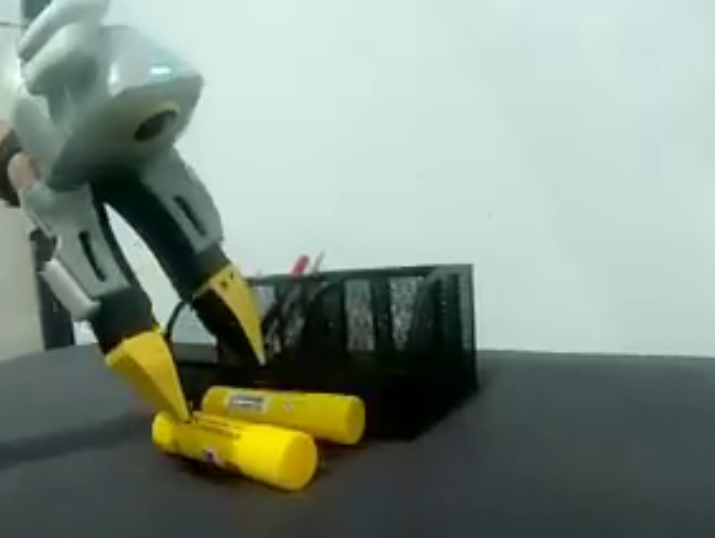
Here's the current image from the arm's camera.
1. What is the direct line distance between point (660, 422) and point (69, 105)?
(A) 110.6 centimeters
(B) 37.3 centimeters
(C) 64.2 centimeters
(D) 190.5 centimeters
(B)
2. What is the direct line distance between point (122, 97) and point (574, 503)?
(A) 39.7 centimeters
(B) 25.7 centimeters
(B)
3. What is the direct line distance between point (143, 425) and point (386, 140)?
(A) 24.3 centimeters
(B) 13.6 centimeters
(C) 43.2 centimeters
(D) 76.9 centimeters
(C)
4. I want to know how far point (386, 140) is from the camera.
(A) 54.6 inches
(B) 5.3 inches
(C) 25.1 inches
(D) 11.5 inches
(C)
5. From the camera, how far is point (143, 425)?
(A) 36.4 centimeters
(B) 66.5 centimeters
(A)
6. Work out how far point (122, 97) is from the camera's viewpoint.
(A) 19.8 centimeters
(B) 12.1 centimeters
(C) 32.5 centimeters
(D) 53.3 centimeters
(A)
